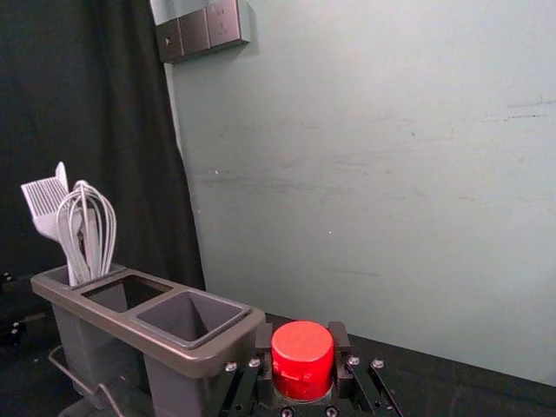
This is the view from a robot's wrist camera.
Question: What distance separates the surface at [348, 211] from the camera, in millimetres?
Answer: 737 millimetres, roughly.

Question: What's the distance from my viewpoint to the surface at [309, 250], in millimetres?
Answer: It's about 815 millimetres away.

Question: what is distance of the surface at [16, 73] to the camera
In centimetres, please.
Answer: The camera is 70.1 centimetres from the surface at [16, 73].

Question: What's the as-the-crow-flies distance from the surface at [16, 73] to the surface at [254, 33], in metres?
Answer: It comes to 0.503 metres.

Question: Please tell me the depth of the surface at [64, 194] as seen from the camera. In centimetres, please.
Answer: The camera is 30.6 centimetres from the surface at [64, 194].

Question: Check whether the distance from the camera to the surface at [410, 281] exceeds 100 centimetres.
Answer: nope

